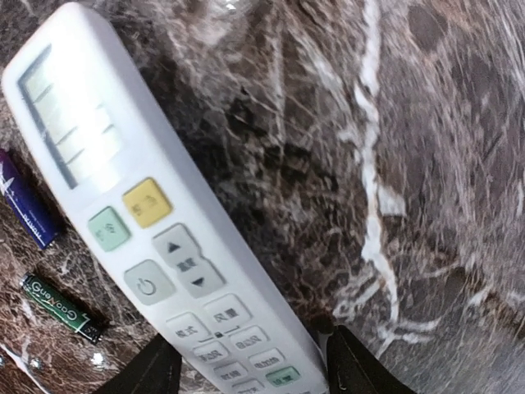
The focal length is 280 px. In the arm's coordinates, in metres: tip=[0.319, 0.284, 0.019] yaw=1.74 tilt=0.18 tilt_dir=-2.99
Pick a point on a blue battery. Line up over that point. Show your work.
Blue battery: at (31, 213)
Where the gripper would land: (255, 340)
Error right in the picture ≈ -0.080 m
Error up in the picture ≈ 0.049 m
Picture right, in the arm's axes = (cos(yaw), sin(yaw)) = (cos(1.74), sin(1.74)) = (-0.168, 0.986)
Picture up, in the arm's axes = (-sin(yaw), cos(yaw)) = (-0.986, -0.168)
Move = error right * picture right + error up * picture up = -0.080 * (-0.168, 0.986) + 0.049 * (-0.986, -0.168) = (-0.035, -0.087) m
Target = tip + move = (0.319, 0.284) + (-0.035, -0.087) = (0.284, 0.197) m
Length of the move = sqrt((-0.035)^2 + (-0.087)^2) = 0.094 m
Lined up to begin with (within 0.02 m)? 0.094 >= 0.02, so no
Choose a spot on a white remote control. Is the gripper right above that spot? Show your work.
White remote control: at (120, 174)
Where the gripper would land: (255, 340)
Error right in the picture ≈ -0.032 m
Error up in the picture ≈ 0.064 m
Picture right, in the arm's axes = (cos(yaw), sin(yaw)) = (cos(1.74), sin(1.74)) = (-0.168, 0.986)
Picture up, in the arm's axes = (-sin(yaw), cos(yaw)) = (-0.986, -0.168)
Move = error right * picture right + error up * picture up = -0.032 * (-0.168, 0.986) + 0.064 * (-0.986, -0.168) = (-0.058, -0.042) m
Target = tip + move = (0.319, 0.284) + (-0.058, -0.042) = (0.261, 0.242) m
Length of the move = sqrt((-0.058)^2 + (-0.042)^2) = 0.072 m
Lined up (within 0.02 m)? 0.072 >= 0.02, so no
